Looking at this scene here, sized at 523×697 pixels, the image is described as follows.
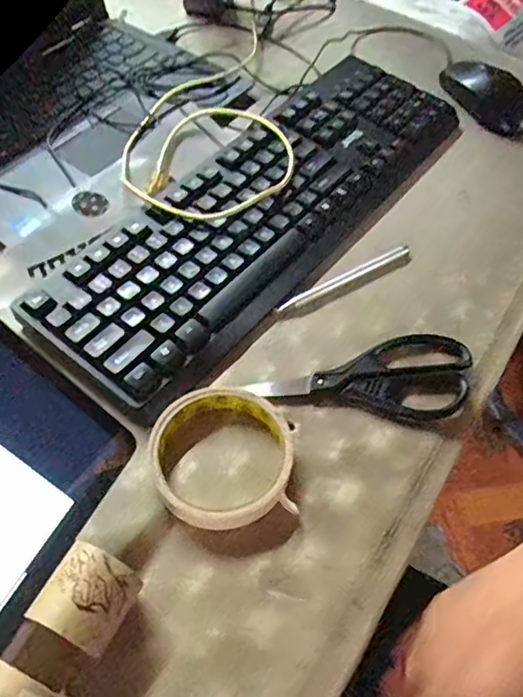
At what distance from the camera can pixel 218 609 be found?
29.9 centimetres

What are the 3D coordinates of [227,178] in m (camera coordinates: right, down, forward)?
(-0.029, -0.144, 0.465)

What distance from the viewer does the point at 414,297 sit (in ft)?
1.447

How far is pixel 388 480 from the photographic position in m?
0.346

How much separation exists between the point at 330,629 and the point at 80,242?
33.5cm

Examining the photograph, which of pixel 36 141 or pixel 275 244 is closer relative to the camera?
pixel 275 244

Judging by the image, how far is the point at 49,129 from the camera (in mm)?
521

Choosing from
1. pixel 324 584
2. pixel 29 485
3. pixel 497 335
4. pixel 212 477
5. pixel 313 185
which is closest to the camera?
pixel 29 485

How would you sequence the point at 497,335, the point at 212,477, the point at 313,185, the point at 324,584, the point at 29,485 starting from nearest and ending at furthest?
the point at 29,485
the point at 324,584
the point at 212,477
the point at 497,335
the point at 313,185

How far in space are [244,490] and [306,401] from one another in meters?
0.080

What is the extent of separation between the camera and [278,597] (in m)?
0.303

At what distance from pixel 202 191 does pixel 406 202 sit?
182 mm

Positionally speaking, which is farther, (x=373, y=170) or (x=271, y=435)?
(x=373, y=170)

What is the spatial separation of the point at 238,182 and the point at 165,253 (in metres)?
0.101

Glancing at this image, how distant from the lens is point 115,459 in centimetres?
30.2

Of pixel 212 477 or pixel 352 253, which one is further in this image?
pixel 352 253

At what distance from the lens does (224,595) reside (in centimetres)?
30.3

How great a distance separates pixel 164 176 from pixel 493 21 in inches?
26.13

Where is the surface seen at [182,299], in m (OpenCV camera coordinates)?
(-0.056, -0.035, 0.393)

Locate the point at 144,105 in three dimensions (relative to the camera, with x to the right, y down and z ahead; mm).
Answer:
(-116, -240, 542)

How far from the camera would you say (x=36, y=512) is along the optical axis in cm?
27.1

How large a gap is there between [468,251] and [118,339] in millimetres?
300

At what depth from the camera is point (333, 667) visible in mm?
286
